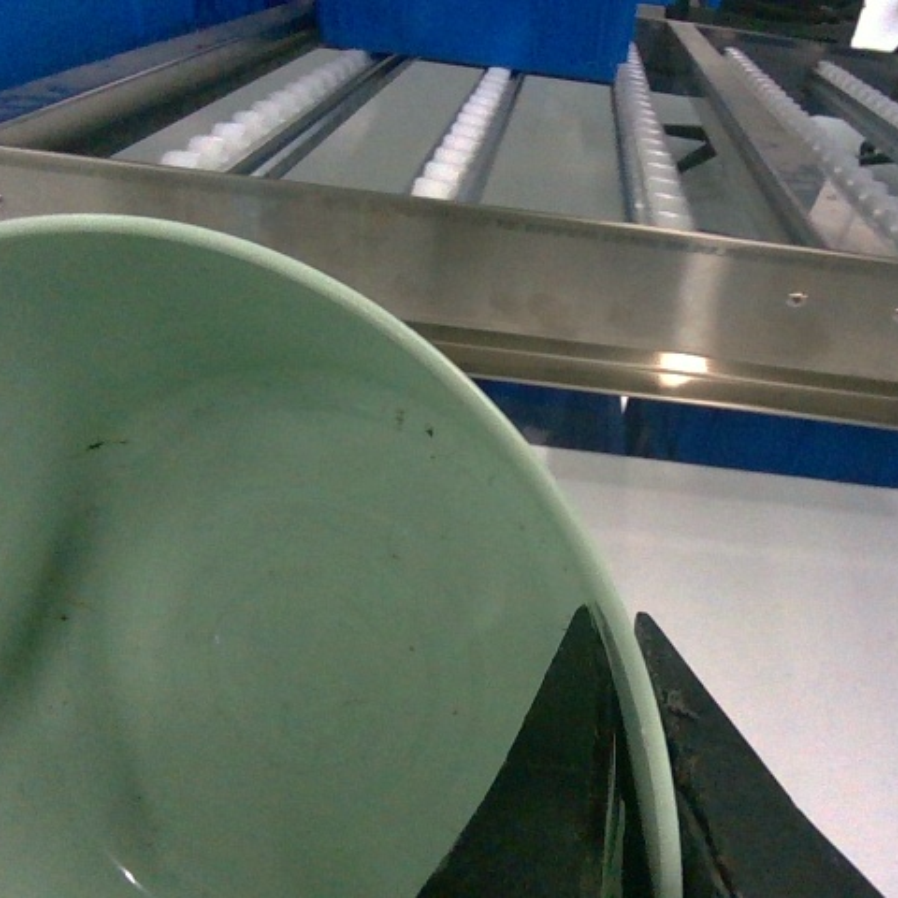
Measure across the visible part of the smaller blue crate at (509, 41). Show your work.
Actual size: about 32.9 cm
Edges: (328, 41), (629, 41)
Size in pixels = 629 - 328 = 301 px
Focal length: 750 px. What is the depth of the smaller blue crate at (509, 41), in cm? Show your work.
Distance = focal length * actual size / size in pixels = 750 * 32.9 / 301 = 82.0 cm
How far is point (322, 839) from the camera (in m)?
0.112
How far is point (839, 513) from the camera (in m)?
0.504
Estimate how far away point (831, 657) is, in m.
0.422
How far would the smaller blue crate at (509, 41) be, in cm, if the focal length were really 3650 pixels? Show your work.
Distance = focal length * actual size / size in pixels = 3650 * 32.9 / 301 = 399.0 cm
